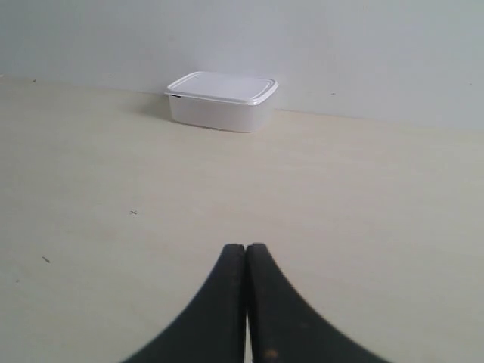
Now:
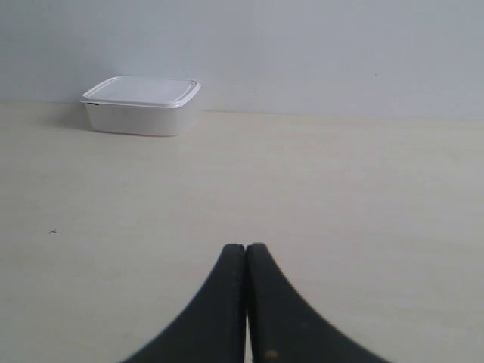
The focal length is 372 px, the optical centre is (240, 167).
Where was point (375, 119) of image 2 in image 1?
[466, 132]
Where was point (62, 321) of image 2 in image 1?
[136, 297]
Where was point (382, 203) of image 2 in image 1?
[469, 224]
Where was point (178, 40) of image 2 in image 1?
[261, 38]
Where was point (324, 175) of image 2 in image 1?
[404, 187]
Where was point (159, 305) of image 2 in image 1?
hidden
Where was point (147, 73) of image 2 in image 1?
[228, 70]
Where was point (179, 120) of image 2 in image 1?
[255, 117]
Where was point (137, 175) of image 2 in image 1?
[211, 168]
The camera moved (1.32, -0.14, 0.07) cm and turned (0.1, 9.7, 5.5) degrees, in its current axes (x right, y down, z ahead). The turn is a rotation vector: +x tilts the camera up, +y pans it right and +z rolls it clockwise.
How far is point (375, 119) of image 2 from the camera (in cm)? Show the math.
Match in image 1: (466, 132)
Lens distortion: small
Corrected for the turn = (466, 132) rotated by (-0.1, -9.7, -5.5) degrees = (383, 119)
Disparity in x = 383 - 375 = 8 px, too small to triangulate
Depth ≈ 67.4 cm
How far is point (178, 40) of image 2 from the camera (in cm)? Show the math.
Match in image 1: (261, 38)
Lens distortion: small
Corrected for the turn = (261, 38) rotated by (-0.1, -9.7, -5.5) degrees = (185, 39)
Disparity in x = 185 - 178 = 7 px, too small to triangulate
Depth ≈ 67.9 cm
